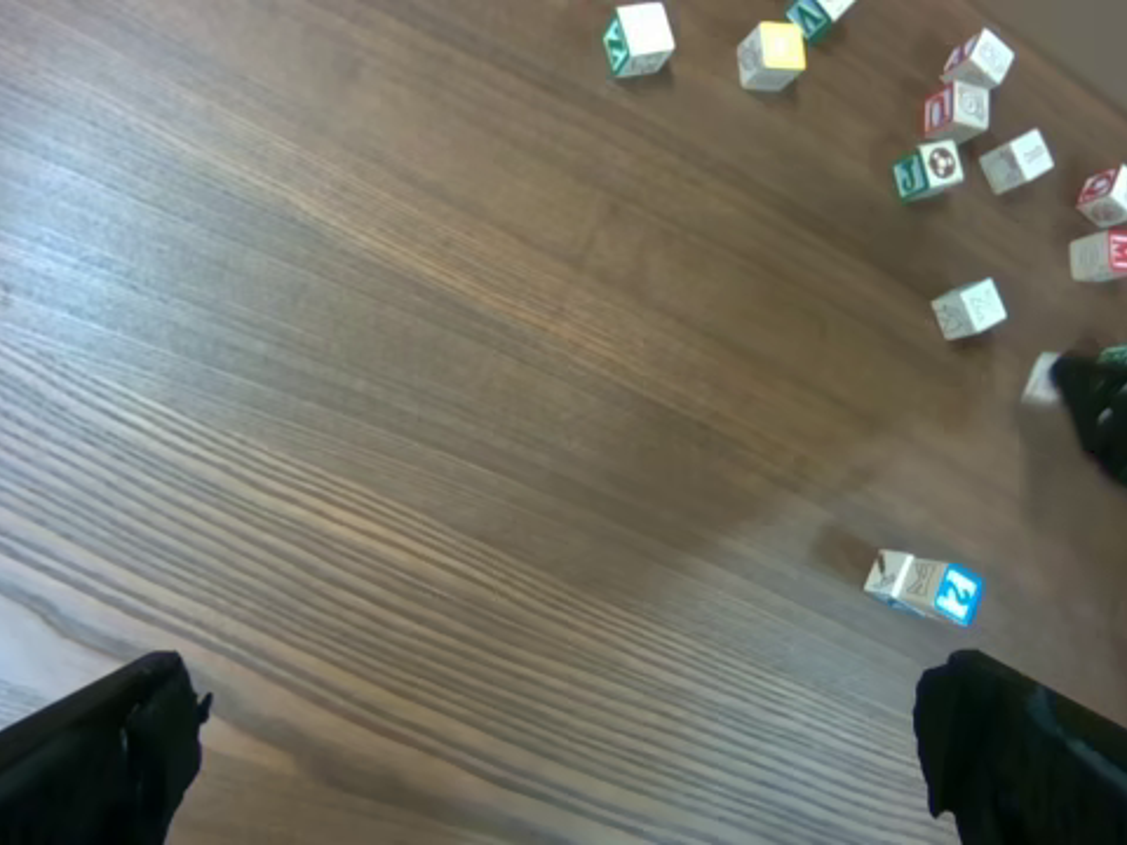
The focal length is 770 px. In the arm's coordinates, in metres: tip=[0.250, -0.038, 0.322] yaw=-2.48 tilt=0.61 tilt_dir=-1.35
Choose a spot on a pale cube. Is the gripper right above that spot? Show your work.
Pale cube: pixel (639, 36)
Going straight down, the gripper lands at: (389, 539)
Offset right in the image ≈ 0.134 m
Offset up in the image ≈ 0.300 m
Image right, in the arm's axes = (cos(yaw), sin(yaw)) = (cos(-2.48), sin(-2.48)) = (-0.789, -0.614)
Image up, in the arm's axes = (-sin(yaw), cos(yaw)) = (0.614, -0.789)
Move = offset right × image right + offset up × image up = 0.134 × (-0.789, -0.614) + 0.300 × (0.614, -0.789) = (0.078, -0.319) m
Goal = tip + move = (0.250, -0.038) + (0.078, -0.319) = (0.328, -0.357) m
Length of the move = √(0.078² + (-0.319)²) = 0.328 m
Lined up (within 0.02 m)? 0.328 ≥ 0.02, so no
